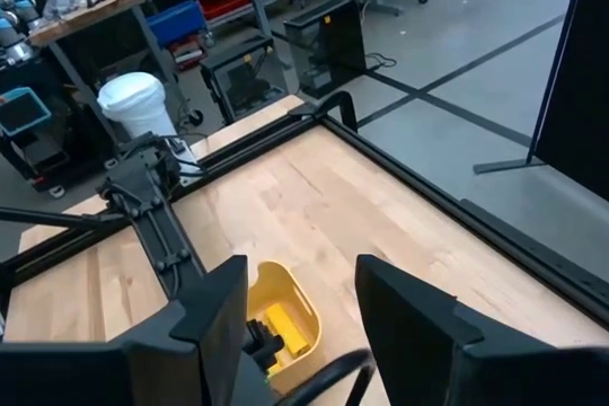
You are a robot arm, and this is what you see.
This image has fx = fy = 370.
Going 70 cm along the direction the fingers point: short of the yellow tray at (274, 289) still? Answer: No
